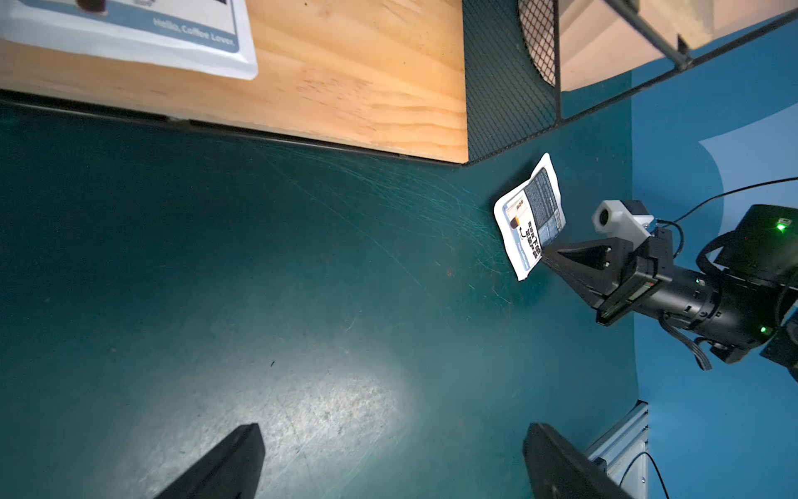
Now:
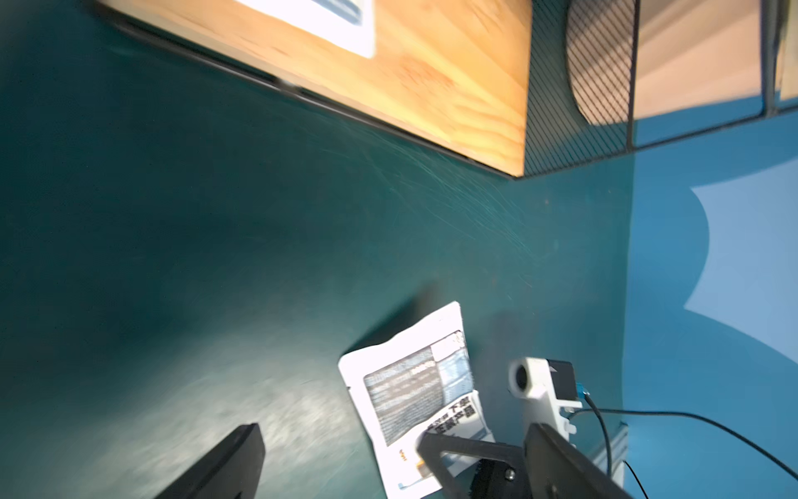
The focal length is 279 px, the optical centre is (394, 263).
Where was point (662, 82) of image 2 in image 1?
[623, 36]
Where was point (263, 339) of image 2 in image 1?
[188, 356]
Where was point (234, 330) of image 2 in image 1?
[156, 351]
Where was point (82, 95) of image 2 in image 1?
out of view
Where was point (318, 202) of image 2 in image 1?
[230, 224]
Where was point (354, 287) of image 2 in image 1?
[281, 298]
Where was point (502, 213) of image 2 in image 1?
[453, 203]
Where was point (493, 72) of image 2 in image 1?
[416, 63]
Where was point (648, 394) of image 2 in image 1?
[667, 369]
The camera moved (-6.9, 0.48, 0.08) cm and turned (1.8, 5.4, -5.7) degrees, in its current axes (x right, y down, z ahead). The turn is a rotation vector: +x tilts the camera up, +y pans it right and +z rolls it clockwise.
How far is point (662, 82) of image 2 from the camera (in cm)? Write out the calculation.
Match in image 1: (623, 36)
Lens distortion: small, but non-square pixels can throw off triangulation
Estimated depth ≈ 29.1 cm
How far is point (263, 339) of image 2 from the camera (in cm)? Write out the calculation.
Match in image 1: (188, 356)
Lens distortion: small
Without the rotation = (188, 356) rotated by (-1.8, -5.4, 5.7) degrees = (132, 350)
Shift in x = 132 - 263 = -131 px
Pixels from centre = 132 - 394 = -262 px
Depth = (focal length × move right - pixels from centre × move ahead) / shift = (279 × (-6.9) - (-262) × 0.08) / (-131) = (-1925.1 - (-20.96)) / (-131) = -1904.14 / (-131) = 14.5 cm
